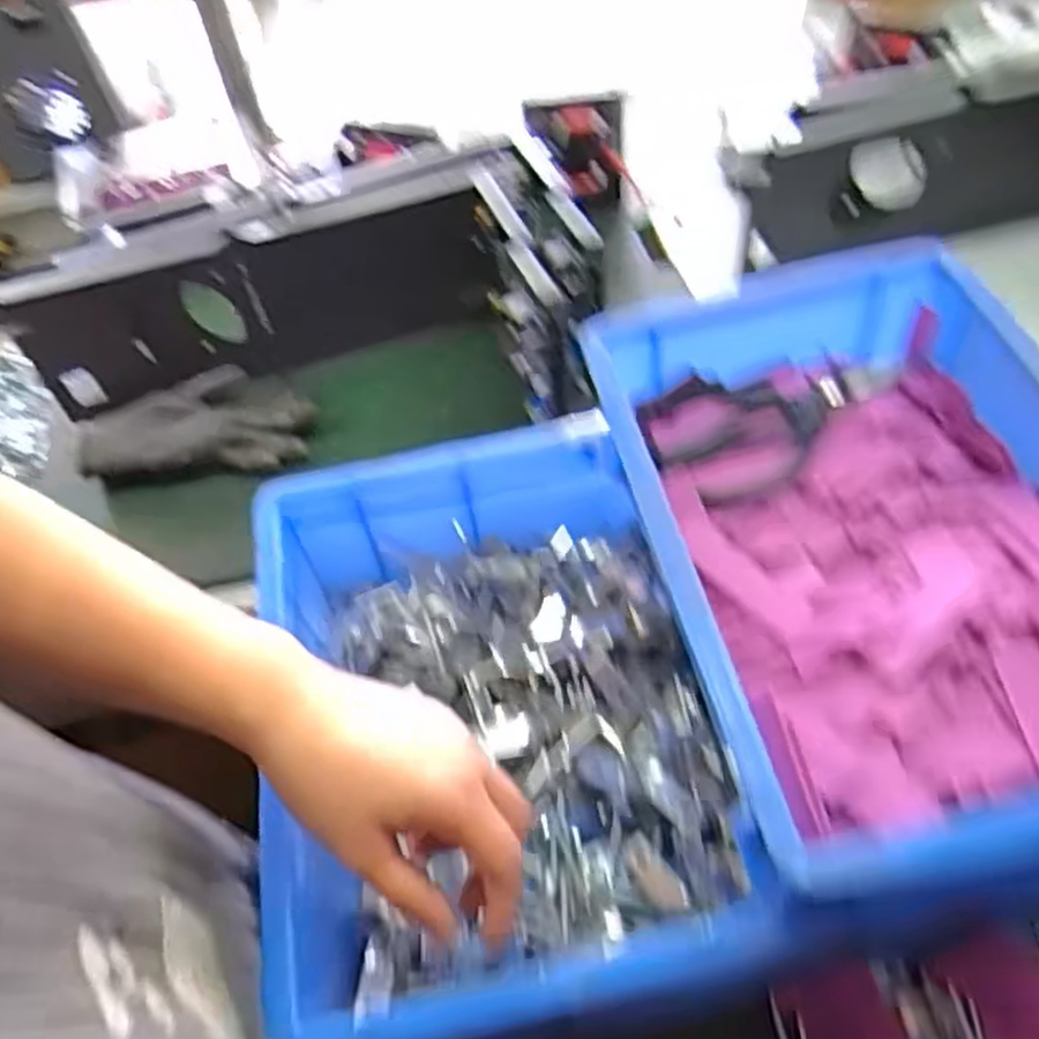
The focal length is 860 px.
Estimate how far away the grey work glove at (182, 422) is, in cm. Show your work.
Edges: (75, 425), (316, 416)
Real size: about 20.3 cm
Size in pixels = sqrt((316 - 75)^2 + (425 - 416)^2) = 241 px
Depth = focal length * real size / size in pixels = 860 * 20.3 / 241 = 72.4 cm
